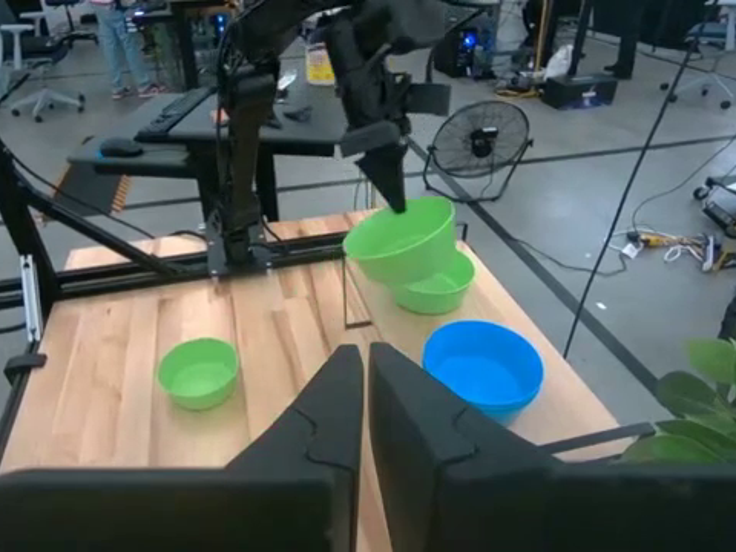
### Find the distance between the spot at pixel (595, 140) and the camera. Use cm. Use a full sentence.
The camera sees the spot at pixel (595, 140) at a depth of 374.9cm.

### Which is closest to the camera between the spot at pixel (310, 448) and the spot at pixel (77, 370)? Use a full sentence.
Looking at the spot at pixel (310, 448) and the spot at pixel (77, 370), what sits nearer the lens is the spot at pixel (310, 448).

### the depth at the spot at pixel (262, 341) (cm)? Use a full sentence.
Measured from the camera, the spot at pixel (262, 341) is 81.7cm away.

